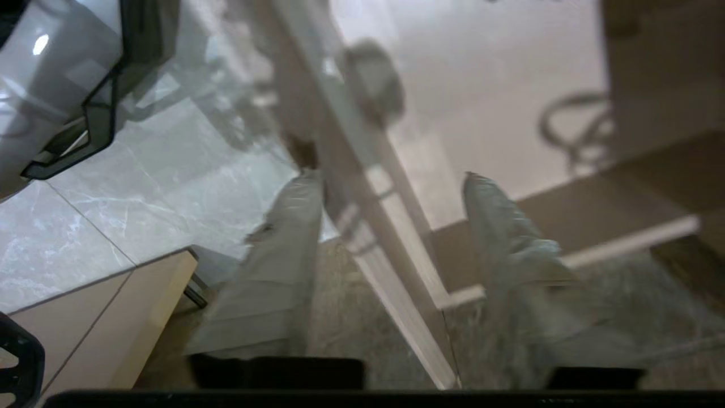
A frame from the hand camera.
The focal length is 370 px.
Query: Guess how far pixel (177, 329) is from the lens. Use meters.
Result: 0.823 m
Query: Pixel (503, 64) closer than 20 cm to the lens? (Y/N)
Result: N
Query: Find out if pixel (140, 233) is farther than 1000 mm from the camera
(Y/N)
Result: N
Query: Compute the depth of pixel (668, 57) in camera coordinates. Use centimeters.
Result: 39.0 cm
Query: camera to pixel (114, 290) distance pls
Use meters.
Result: 0.793 m
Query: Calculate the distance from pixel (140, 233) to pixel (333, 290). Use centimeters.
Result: 45.5 cm
